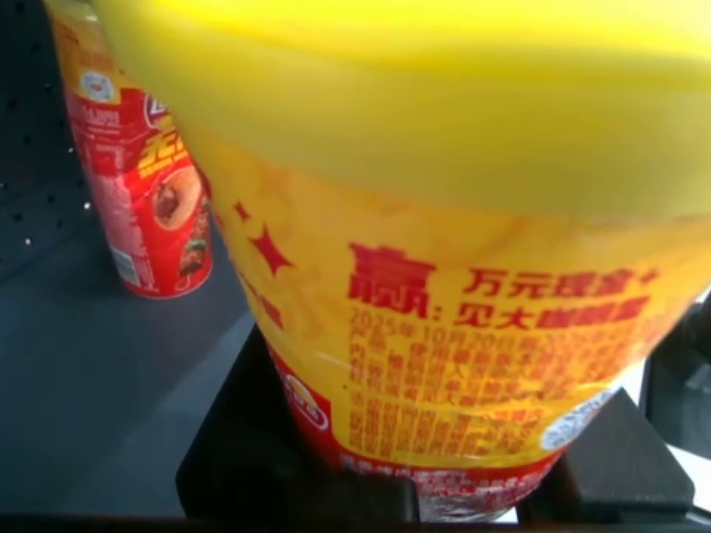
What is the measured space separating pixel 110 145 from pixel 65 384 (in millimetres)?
156

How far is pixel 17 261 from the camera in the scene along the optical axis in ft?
1.14

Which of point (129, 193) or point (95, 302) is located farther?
point (95, 302)

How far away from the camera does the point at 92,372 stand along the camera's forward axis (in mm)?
318

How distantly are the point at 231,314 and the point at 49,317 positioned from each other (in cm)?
12.2

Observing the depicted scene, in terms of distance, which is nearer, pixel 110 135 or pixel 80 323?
pixel 110 135

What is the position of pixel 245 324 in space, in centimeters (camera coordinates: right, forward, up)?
(-8.3, 36.9, -4.4)

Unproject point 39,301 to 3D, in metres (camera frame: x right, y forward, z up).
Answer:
(-0.222, 0.344, -0.025)

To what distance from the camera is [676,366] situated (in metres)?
0.46

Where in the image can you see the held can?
(455, 296)

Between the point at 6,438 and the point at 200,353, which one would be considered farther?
the point at 200,353

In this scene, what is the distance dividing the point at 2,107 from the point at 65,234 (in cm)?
11.0

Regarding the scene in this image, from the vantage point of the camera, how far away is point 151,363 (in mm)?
331

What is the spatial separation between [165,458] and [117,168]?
0.17 meters

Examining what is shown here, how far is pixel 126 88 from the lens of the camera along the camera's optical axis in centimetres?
23.9

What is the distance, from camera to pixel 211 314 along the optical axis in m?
0.37

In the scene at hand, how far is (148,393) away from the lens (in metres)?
0.32

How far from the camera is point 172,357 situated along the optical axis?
337 mm
